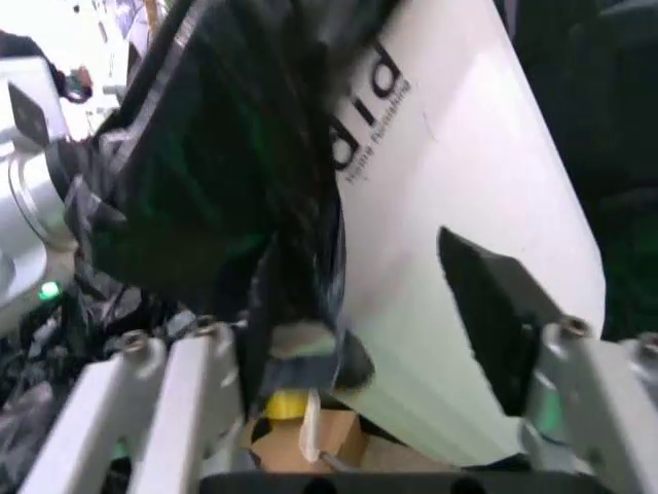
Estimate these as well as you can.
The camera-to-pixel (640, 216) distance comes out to 29.2cm.
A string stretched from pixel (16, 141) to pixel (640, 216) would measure 55.0cm.
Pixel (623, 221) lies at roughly 30.1cm from the camera.
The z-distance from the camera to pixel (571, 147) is 31.6cm.
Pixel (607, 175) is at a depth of 30.2cm.
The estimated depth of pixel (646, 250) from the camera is 29.4cm.
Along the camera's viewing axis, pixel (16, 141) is 29.0cm out.
